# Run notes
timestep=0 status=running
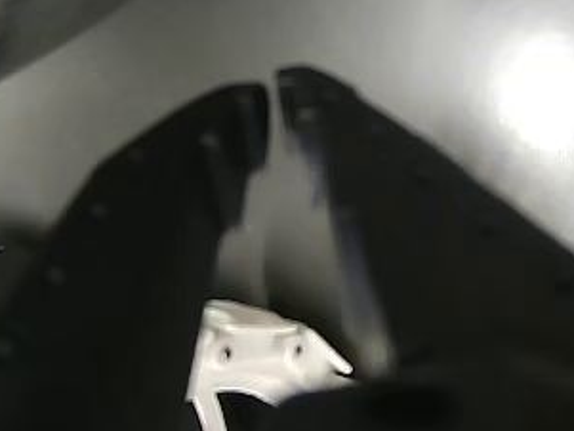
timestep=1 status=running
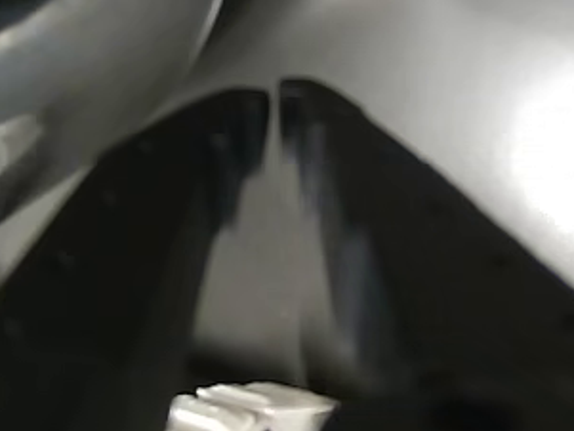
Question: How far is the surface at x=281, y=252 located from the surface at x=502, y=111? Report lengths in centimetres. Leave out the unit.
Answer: 8.5

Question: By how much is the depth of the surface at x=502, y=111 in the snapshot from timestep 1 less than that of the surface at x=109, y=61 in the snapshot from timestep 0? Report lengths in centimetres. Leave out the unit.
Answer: 7.3

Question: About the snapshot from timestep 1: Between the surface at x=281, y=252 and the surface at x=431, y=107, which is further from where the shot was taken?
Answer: surface at x=281, y=252

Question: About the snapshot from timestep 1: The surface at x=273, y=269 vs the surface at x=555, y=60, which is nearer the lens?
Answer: surface at x=555, y=60

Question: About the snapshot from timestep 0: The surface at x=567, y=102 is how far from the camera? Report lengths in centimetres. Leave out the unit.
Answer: 14.1

